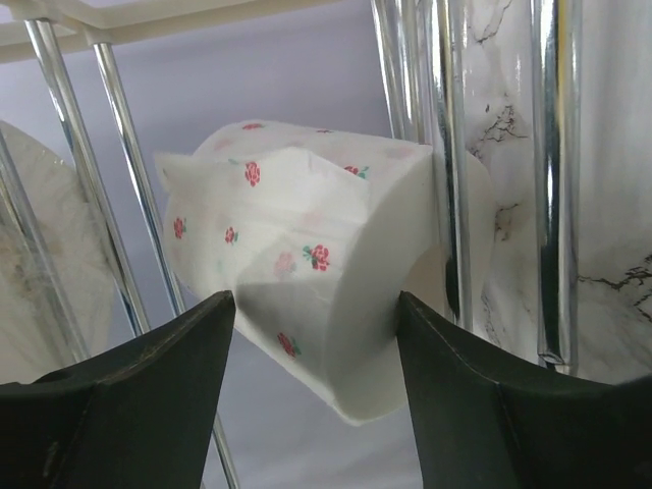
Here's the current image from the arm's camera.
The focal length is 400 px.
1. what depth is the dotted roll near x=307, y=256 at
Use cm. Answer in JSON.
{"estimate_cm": 11.9}
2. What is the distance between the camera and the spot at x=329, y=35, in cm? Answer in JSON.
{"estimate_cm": 31.9}
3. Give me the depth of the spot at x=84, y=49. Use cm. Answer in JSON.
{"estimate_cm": 21.8}
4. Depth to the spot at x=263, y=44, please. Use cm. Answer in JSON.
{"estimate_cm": 31.8}
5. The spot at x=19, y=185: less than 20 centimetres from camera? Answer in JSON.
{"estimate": true}
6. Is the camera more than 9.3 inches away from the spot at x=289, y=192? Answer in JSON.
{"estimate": false}
